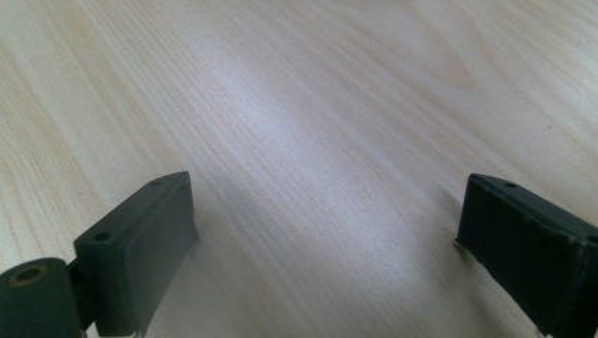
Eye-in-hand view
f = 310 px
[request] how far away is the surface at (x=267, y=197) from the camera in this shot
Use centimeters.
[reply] The camera is 10.6 cm from the surface at (x=267, y=197).
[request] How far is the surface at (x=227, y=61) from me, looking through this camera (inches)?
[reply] The depth is 4.9 in.
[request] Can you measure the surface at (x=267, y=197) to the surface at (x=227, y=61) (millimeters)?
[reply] Just about 60 mm.
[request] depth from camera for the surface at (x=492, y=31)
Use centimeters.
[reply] 12.9 cm or so.
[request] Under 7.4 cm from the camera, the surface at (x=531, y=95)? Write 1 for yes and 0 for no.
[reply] 0
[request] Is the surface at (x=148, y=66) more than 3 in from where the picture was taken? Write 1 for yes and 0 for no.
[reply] 1
